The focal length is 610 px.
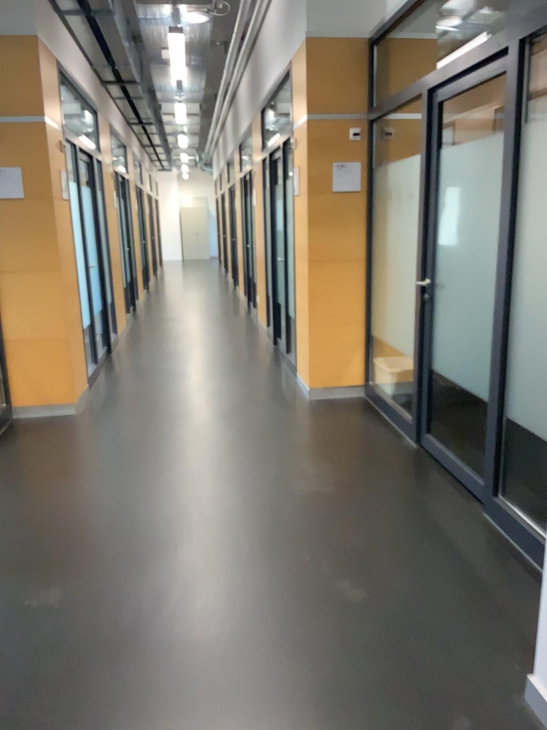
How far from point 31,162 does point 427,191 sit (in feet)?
9.03

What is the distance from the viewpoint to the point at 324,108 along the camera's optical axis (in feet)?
14.4

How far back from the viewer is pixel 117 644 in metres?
2.08

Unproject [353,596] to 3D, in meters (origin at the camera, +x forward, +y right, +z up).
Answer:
(2.33, 0.30, -0.88)

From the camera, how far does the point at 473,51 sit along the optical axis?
2.78m

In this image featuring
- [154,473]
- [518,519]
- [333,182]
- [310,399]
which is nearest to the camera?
[518,519]

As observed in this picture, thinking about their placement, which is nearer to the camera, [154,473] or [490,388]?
[490,388]

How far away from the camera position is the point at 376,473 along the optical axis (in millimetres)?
3461

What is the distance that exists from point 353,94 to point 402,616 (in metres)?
3.59

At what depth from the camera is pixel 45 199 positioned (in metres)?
4.43

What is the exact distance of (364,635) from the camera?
210 cm

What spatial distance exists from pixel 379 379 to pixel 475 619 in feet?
9.53

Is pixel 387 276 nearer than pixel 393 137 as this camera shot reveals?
No

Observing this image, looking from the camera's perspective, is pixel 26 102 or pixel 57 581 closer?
pixel 57 581

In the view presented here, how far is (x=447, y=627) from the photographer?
2.14m

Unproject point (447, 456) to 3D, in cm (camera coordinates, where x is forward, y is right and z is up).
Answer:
(345, 97, -52)

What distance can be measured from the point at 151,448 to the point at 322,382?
161 centimetres

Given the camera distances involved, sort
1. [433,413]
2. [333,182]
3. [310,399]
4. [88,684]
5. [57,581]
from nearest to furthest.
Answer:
[88,684]
[57,581]
[433,413]
[333,182]
[310,399]

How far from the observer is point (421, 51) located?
3.89m

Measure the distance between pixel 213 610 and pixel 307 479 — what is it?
124cm

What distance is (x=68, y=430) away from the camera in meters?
4.29

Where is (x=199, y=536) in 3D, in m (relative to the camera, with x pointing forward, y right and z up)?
(2.79, -0.34, -0.79)

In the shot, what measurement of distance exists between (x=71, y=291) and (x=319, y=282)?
1875 millimetres
